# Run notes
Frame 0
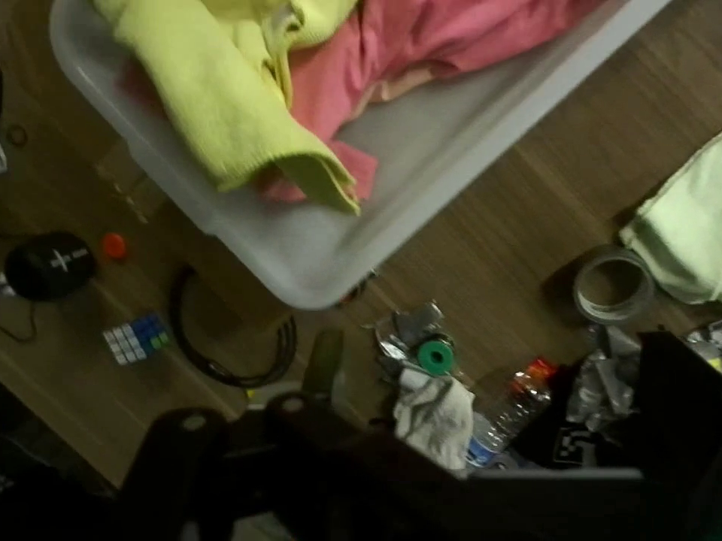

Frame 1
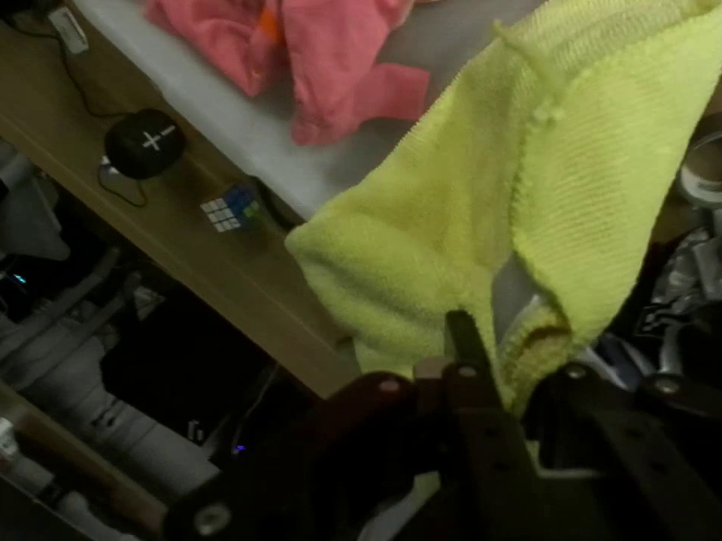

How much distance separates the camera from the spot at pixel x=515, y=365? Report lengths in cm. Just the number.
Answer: 14.0
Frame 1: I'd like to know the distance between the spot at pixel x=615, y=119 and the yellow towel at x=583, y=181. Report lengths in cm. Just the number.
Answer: 1.5
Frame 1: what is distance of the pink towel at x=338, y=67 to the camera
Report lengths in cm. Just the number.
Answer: 31.6
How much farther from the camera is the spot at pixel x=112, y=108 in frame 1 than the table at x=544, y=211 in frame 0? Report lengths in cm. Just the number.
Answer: 28.0
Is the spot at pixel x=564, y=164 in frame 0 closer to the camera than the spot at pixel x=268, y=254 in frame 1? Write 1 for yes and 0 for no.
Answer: 1
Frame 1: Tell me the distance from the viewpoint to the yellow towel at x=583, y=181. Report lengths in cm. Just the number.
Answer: 12.8
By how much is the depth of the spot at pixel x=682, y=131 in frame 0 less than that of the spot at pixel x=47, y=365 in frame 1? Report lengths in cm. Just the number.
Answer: 197.8
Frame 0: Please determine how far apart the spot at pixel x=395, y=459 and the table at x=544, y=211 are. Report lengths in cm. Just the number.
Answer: 62.7
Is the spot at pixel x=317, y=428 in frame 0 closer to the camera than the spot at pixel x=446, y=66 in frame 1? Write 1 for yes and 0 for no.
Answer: 1
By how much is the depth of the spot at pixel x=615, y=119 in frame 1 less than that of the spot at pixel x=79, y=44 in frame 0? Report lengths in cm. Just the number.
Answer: 25.9
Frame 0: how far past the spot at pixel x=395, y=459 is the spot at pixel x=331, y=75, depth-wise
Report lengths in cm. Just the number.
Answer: 27.6
